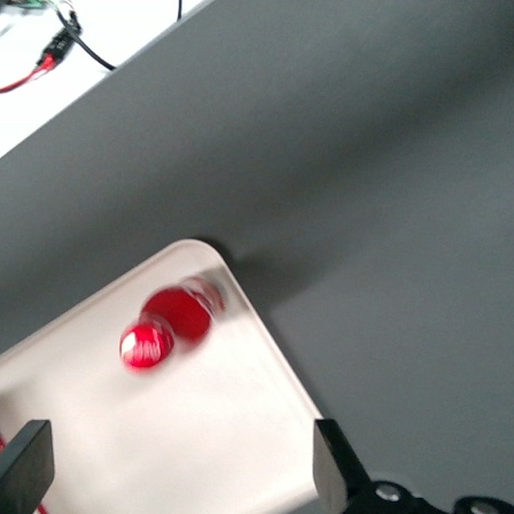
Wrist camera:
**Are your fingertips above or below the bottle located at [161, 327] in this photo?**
below

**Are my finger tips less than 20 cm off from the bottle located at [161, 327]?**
yes

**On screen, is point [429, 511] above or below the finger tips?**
below

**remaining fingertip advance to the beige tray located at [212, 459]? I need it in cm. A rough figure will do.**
around 25 cm

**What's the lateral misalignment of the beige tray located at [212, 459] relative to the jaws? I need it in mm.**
right: 15 mm

